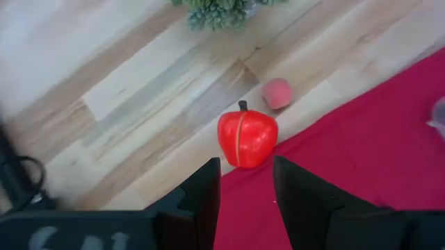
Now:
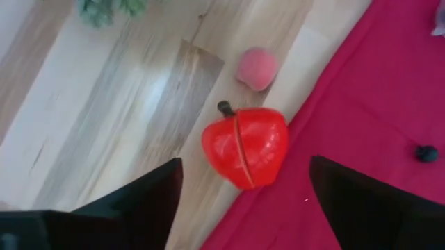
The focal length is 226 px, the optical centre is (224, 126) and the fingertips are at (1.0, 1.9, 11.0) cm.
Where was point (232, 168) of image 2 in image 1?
[230, 145]
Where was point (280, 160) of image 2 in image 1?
[263, 156]
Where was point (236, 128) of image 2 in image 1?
[243, 119]
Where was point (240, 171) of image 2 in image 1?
[234, 150]
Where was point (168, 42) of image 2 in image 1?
[229, 56]
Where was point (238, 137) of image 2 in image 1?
[241, 125]
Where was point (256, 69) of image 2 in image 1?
[276, 93]
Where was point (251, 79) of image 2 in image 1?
[270, 98]
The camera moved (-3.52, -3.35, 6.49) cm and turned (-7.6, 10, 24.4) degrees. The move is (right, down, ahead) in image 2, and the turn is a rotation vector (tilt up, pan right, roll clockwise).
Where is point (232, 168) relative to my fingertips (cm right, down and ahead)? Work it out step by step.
Same point in image 1: (230, 145)
Lens distortion: small
With the camera's turn undone = (230, 145) rotated by (7.6, -10, -24.4) degrees = (193, 120)
Shift in y = 120 − 168 = -48 px
Pixels from centre = 120 − 126 = -6 px
Depth = (focal length × move down − pixels from centre × move ahead) ÷ shift = (226 × (-3.35) − (-6) × 6.49) ÷ (-48) = (-757.1 − (-38.94)) ÷ (-48) = -718.16 ÷ (-48) = 15.0 cm
Right of the camera = (x − centre x) × depth ÷ focal length = (232 − 224) × 15.0 ÷ 226 = 0.5 cm
Down from the camera = (y − centre y) × depth ÷ focal length = (168 − 126) × 15.0 ÷ 226 = 2.8 cm
Offset = (right, down, depth) − fingertips = (0.5, 2.8, 15.0) − (1.0, 1.9, 11.0) = (-0.5, 0.9, 4.0) cm
If I closed now, would that point be between the fingertips? no
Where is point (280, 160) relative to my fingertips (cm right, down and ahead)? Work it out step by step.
Same point in image 1: (263, 156)
Lens distortion: small
With the camera's turn undone = (263, 156) rotated by (7.6, -10, -24.4) degrees = (227, 116)
Shift in x = 227 − 280 = -53 px
Pixels from centre = 227 − 224 = 3 px
Depth = (focal length × move right − pixels from centre × move ahead) ÷ shift = (226 × (-3.52) − 3 × 6.49) ÷ (-53) = (-795.52 − 19.47) ÷ (-53) = -814.99 ÷ (-53) = 15.4 cm
Right of the camera = (x − centre x) × depth ÷ focal length = (280 − 224) × 15.4 ÷ 226 = 3.8 cm
Down from the camera = (y − centre y) × depth ÷ focal length = (160 − 126) × 15.4 ÷ 226 = 2.3 cm
Offset = (right, down, depth) − fingertips = (3.8, 2.3, 15.4) − (1.0, 1.9, 11.0) = (2.8, 0.4, 4.4) cm
If I closed now, would that point be between the fingertips? no
